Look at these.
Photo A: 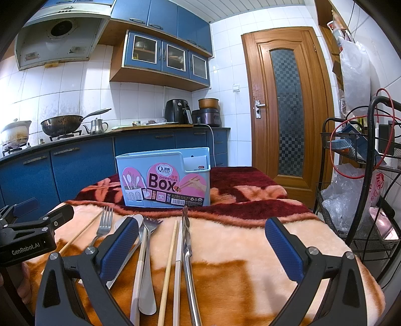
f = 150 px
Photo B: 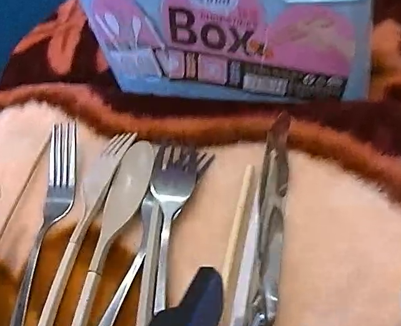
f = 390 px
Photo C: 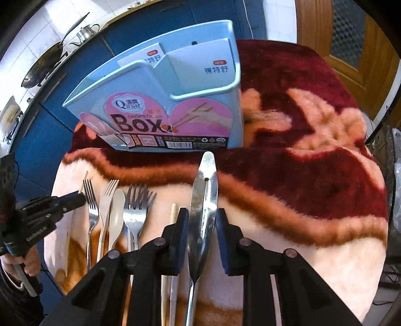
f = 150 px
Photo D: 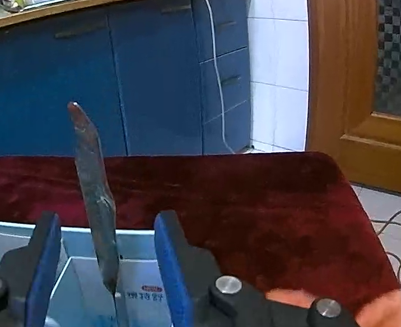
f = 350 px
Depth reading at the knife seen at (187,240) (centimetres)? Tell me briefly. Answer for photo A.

Around 18.2 centimeters.

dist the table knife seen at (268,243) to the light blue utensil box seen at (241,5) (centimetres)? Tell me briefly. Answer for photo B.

12.1 centimeters or so.

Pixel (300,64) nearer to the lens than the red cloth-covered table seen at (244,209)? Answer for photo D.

No.

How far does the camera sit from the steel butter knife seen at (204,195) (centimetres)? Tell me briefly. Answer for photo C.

Maybe 11.7 centimeters.

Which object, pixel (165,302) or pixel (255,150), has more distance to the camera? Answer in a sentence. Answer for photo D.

Pixel (255,150) is the more distant one.

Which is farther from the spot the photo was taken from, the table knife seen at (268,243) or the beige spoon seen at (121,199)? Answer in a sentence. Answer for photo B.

It's the beige spoon.

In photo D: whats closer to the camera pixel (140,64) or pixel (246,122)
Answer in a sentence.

Pixel (140,64) sits closer.

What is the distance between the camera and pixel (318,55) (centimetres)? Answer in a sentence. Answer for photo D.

It's 123.5 centimeters away.

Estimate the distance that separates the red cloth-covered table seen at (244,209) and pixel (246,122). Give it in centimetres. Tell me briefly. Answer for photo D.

Roughly 130.8 centimeters in a straight line.

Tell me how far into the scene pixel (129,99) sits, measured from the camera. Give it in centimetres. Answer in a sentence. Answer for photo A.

The camera is 121.4 centimeters from pixel (129,99).

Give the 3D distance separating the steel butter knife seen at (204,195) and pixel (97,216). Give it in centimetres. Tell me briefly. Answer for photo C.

About 14.8 centimeters.

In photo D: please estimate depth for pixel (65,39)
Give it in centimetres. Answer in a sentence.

The depth is 76.1 centimeters.

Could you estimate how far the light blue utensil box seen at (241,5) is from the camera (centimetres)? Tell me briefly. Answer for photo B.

Roughly 18.9 centimeters.

